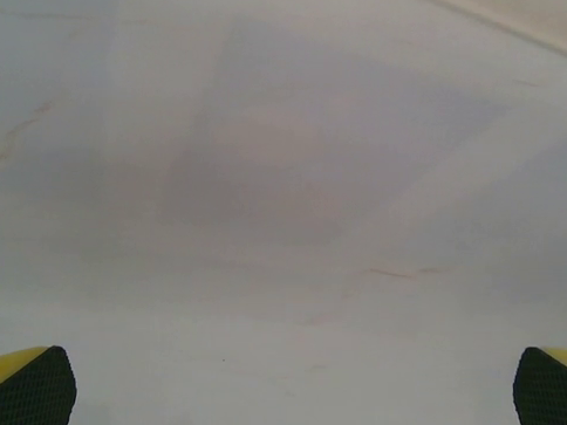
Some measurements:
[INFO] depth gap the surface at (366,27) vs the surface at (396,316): 4.2 inches.
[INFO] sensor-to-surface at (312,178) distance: 11.9 inches.
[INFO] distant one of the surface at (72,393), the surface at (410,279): The surface at (410,279).
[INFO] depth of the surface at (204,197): 10.6 inches.
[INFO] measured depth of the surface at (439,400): 10.8 inches.
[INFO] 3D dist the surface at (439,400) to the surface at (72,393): 9.3 inches.
